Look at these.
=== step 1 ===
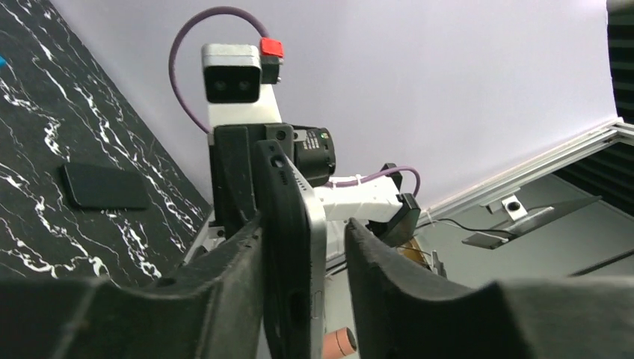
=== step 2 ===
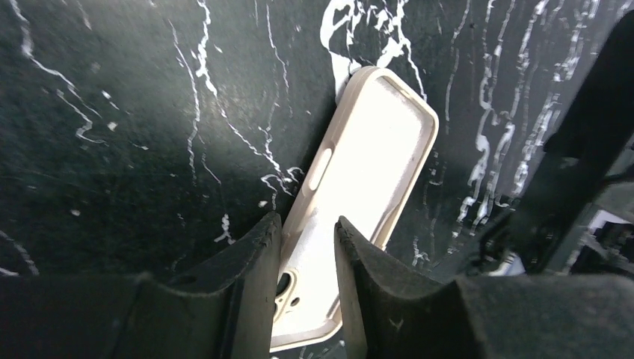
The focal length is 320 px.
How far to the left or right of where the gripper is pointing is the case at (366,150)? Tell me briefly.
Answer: For the case at (366,150): 3.1 cm to the right.
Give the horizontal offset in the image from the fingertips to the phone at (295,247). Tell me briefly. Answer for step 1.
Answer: 0.4 cm to the left to line up with the phone at (295,247).
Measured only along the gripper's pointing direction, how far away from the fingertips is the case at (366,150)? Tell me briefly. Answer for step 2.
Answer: 3.8 cm in the pointing direction.
